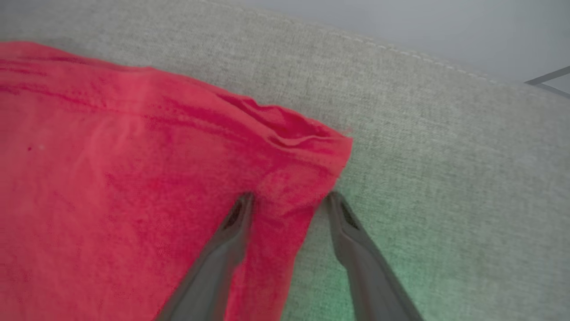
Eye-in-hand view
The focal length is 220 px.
quick q: the shirt located at column 134, row 178 under 2 inches from the cam?
(A) Yes
(B) No
B
Judging from the image, how far is the shirt located at column 134, row 178 from the point at column 132, row 142?
0.7 inches
Under 3 inches from the camera, the point at column 498, row 101?
(A) No
(B) Yes
A
Looking at this photo, what's the depth of the point at column 118, row 294?
(A) 18.8 inches
(B) 4.0 inches
(C) 8.6 inches
B
How far away does the point at column 132, row 142 sit from the point where this was shot?
(A) 4.3 inches
(B) 8.5 inches
A
